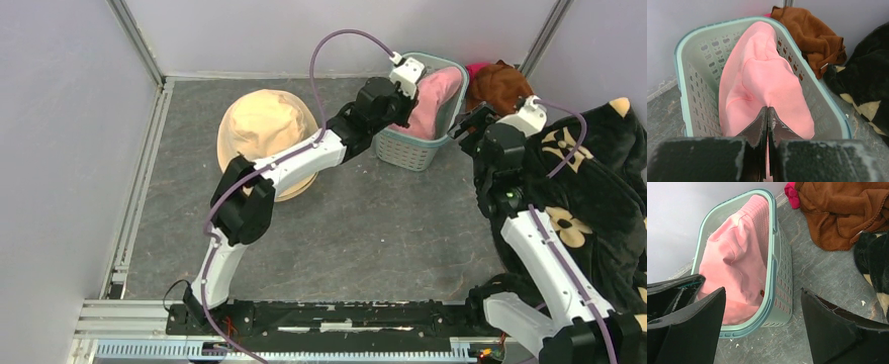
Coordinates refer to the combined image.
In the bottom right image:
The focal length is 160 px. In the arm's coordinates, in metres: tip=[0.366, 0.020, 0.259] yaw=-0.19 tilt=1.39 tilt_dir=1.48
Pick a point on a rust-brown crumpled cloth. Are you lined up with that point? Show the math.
Rust-brown crumpled cloth: pixel (839, 208)
Going straight down, the gripper lands at: (818, 328)
Error right in the picture ≈ 0.097 m
Error up in the picture ≈ 0.249 m
Picture right, in the arm's axes = (cos(yaw), sin(yaw)) = (cos(-0.19), sin(-0.19)) = (0.982, -0.189)
Picture up, in the arm's axes = (-sin(yaw), cos(yaw)) = (0.189, 0.982)
Move = error right × picture right + error up × picture up = 0.097 × (0.982, -0.189) + 0.249 × (0.189, 0.982) = (0.142, 0.226) m
Goal = tip + move = (0.366, 0.020) + (0.142, 0.226) = (0.508, 0.246) m
Length of the move = √(0.142² + 0.226²) = 0.267 m
Lined up (within 0.02 m)? 0.267 ≥ 0.02, so no
